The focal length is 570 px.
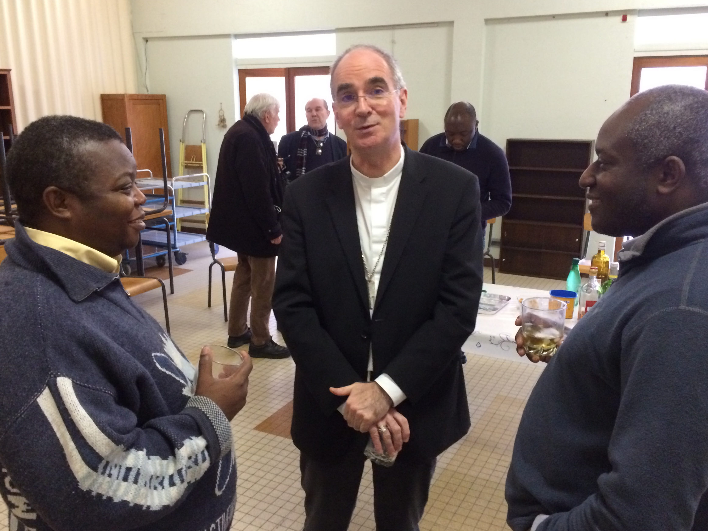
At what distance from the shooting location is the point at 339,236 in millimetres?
1398

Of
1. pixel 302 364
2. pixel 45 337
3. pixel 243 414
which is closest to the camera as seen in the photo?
pixel 45 337

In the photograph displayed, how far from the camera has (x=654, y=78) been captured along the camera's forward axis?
5553mm

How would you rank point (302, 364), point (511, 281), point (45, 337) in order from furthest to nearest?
point (511, 281)
point (302, 364)
point (45, 337)

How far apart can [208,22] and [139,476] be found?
7.50m

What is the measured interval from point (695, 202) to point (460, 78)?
554cm

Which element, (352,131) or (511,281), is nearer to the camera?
(352,131)

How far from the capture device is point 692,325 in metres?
0.74

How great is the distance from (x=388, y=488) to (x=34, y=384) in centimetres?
99

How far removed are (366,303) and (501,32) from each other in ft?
17.6

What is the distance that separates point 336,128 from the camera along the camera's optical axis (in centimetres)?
686

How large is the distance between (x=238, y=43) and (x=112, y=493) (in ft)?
24.1

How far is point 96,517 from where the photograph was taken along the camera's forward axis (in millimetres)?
799

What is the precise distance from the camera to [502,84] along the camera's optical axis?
5.98 meters

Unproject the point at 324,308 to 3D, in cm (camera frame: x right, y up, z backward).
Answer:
(-7, -11, -140)

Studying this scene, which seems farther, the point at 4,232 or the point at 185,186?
the point at 185,186

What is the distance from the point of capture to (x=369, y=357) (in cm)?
141

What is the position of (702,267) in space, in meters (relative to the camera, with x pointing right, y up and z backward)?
(0.48, 0.00, -0.79)

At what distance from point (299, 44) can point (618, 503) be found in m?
6.99

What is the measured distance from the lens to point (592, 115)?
5.66 metres

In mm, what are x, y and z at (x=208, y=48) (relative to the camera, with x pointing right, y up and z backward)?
(-1895, 2816, -7422)

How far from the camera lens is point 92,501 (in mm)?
789

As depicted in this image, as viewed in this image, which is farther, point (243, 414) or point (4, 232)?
point (4, 232)
